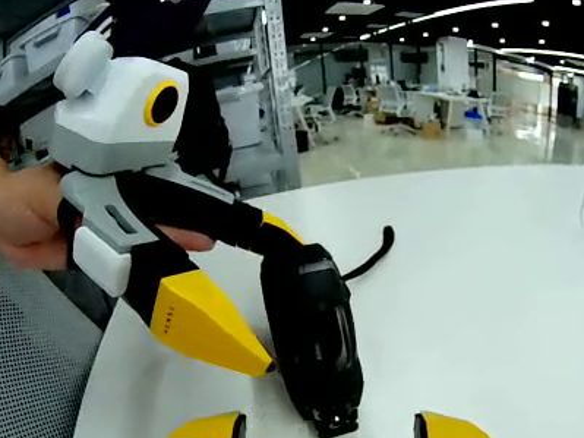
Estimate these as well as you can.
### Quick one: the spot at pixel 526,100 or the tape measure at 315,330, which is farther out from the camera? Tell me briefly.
The spot at pixel 526,100, I'd say.

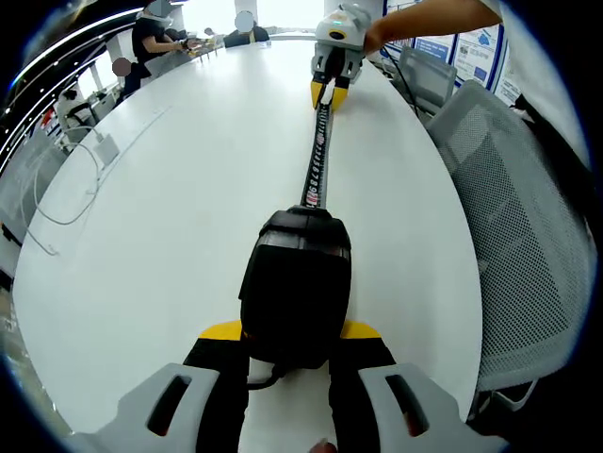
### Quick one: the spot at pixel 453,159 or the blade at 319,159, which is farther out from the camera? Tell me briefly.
The spot at pixel 453,159, I'd say.

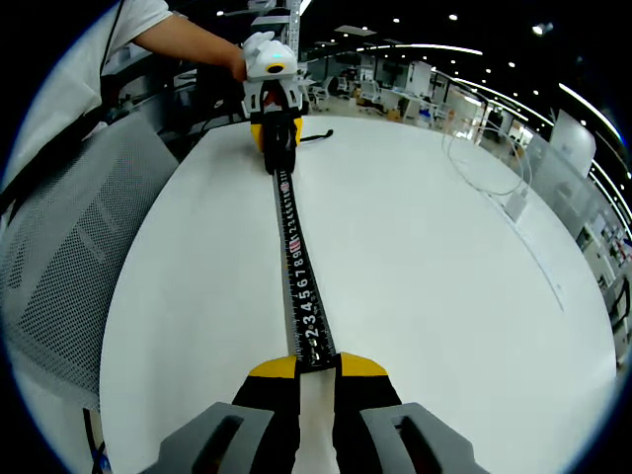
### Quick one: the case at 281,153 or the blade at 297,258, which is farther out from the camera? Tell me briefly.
The case, I'd say.

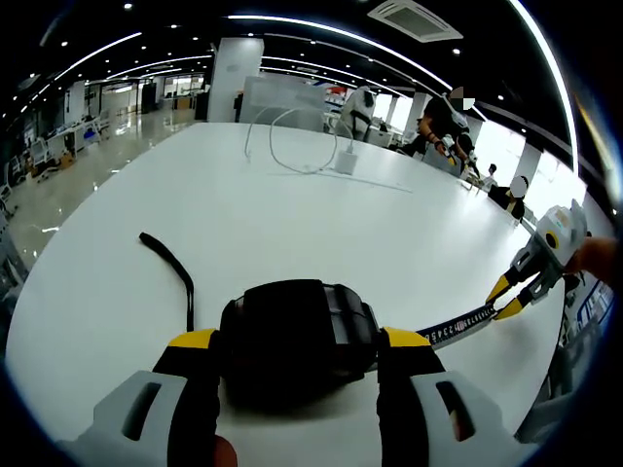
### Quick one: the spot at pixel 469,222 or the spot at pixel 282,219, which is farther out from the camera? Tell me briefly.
The spot at pixel 469,222, I'd say.

